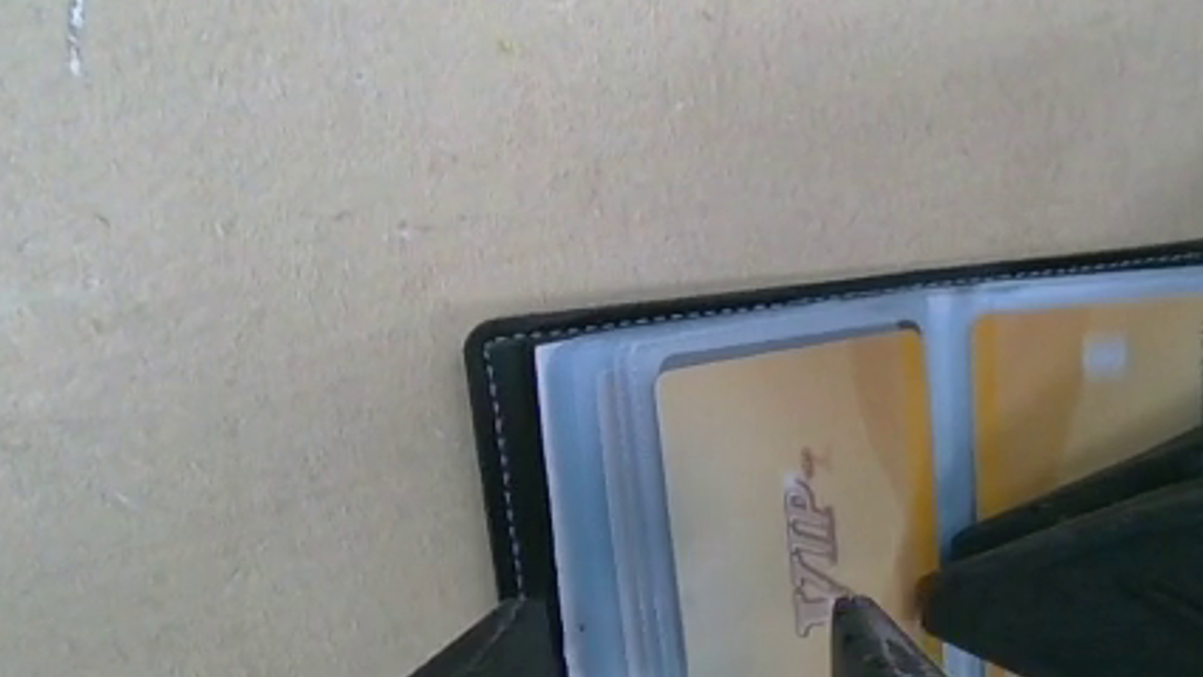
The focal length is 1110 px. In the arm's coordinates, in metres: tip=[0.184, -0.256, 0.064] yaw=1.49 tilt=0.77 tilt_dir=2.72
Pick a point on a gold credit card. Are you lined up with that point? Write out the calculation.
Gold credit card: at (799, 448)
Spot straight below the gripper: (622, 560)
Offset right in the picture: about 0.032 m
Offset up in the picture: about 0.018 m
Picture right, in the arm's axes = (cos(yaw), sin(yaw)) = (cos(1.49), sin(1.49)) = (0.081, 0.997)
Picture up, in the arm's axes = (-sin(yaw), cos(yaw)) = (-0.997, 0.081)
Move = offset right * picture right + offset up * picture up = 0.032 * (0.081, 0.997) + 0.018 * (-0.997, 0.081) = (-0.015, 0.033) m
Target = tip + move = (0.184, -0.256) + (-0.015, 0.033) = (0.169, -0.223) m
Distance to move = sqrt((-0.015)^2 + 0.033^2) = 0.036 m
Lined up (within 0.02 m)? 0.036 >= 0.02, so no
